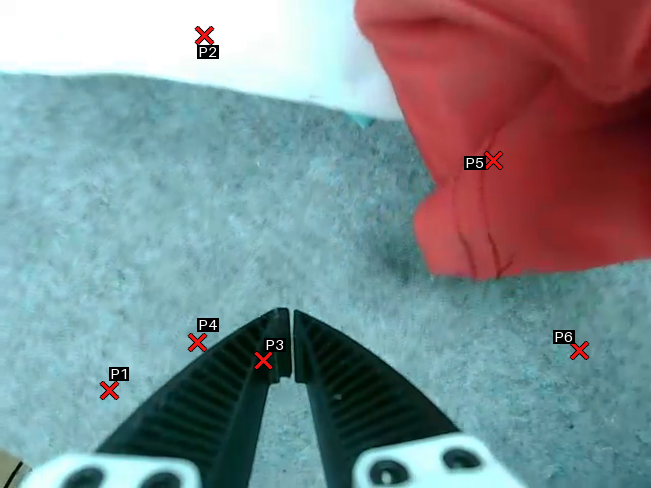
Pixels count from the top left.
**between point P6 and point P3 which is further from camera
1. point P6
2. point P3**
1.

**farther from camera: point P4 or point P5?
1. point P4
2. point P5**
1.

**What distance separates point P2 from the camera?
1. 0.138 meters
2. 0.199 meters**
1.

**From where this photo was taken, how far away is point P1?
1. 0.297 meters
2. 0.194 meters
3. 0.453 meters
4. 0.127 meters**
2.

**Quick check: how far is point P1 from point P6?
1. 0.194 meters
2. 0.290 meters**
1.

